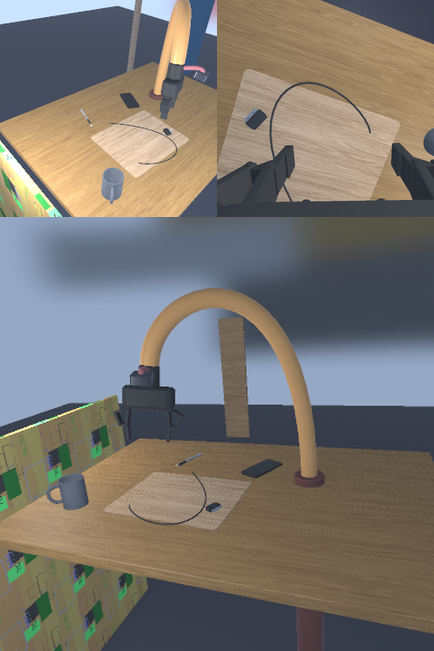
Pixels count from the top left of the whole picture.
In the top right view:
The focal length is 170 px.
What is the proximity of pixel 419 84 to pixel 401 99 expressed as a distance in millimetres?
54

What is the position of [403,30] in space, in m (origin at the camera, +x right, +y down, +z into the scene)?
(0.545, -0.547, 1.152)

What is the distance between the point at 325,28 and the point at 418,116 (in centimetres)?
28.4

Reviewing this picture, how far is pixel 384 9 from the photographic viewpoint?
112.7cm

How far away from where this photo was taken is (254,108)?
13.84 inches

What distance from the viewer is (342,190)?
1.297 ft

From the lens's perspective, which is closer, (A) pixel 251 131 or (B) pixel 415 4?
(A) pixel 251 131

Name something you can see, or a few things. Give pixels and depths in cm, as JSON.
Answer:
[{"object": "plug", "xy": [255, 119], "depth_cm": 35.2}]

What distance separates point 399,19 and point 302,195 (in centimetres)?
124.1

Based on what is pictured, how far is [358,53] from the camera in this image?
13.87 inches

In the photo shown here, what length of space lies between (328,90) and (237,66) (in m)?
0.18

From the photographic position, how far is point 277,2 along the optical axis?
333 mm

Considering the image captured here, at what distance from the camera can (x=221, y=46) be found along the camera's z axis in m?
0.34

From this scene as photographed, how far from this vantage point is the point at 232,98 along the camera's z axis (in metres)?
0.36

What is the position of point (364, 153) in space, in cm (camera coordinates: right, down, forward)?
(9.2, 10.4, 38.4)

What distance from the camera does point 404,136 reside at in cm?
38.4

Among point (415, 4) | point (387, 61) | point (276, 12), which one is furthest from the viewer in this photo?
point (415, 4)
